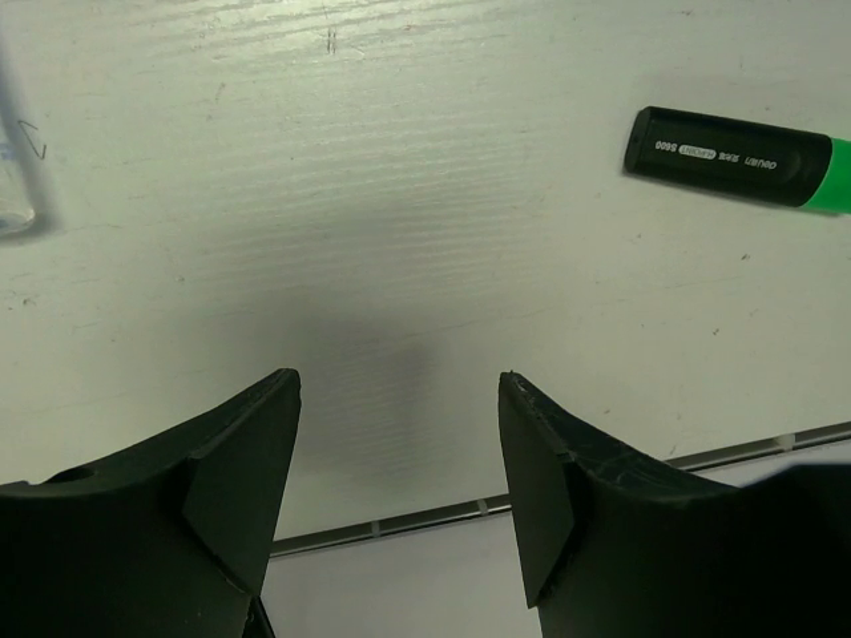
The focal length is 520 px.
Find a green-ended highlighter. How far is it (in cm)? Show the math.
Position in the image: (763, 162)
Edge pixels: (736, 194), (748, 122)
Apparent size = sqrt((748 - 736)^2 + (194 - 122)^2) = 73 px
Real size: about 2.6 cm
Distance = focal length * real size / apparent size = 520 * 2.6 / 73 = 18.5 cm
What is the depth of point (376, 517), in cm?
25.0
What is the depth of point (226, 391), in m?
0.214
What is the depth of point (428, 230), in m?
0.199
